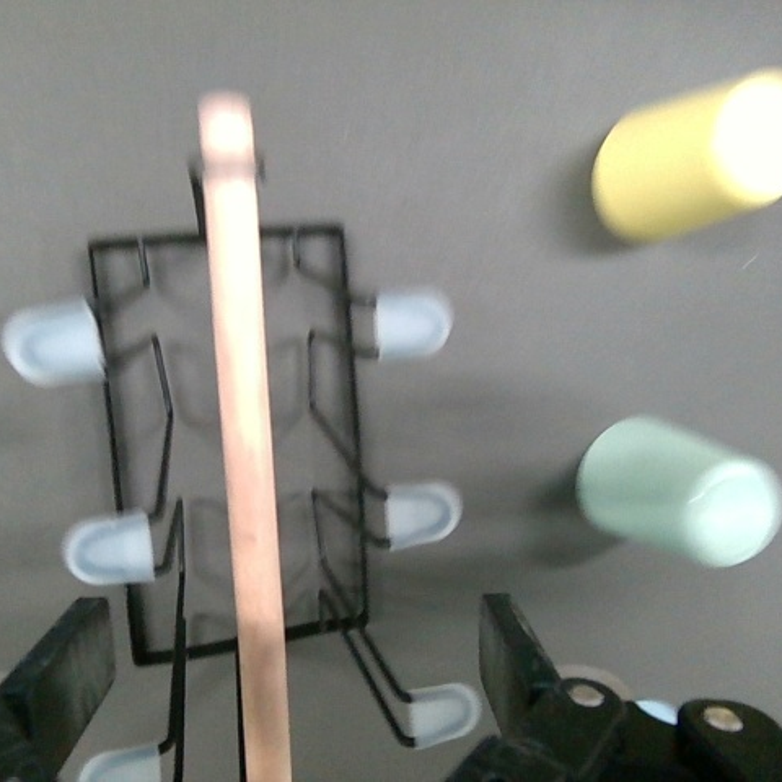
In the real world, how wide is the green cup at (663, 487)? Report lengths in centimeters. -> Roughly 6.7 cm
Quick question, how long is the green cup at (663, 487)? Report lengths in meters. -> Roughly 0.111 m
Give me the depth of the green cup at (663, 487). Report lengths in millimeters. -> Roughly 331 mm
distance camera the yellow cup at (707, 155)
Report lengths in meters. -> Roughly 0.298 m
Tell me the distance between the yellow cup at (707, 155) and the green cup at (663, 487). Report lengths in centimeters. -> Roughly 16.7 cm
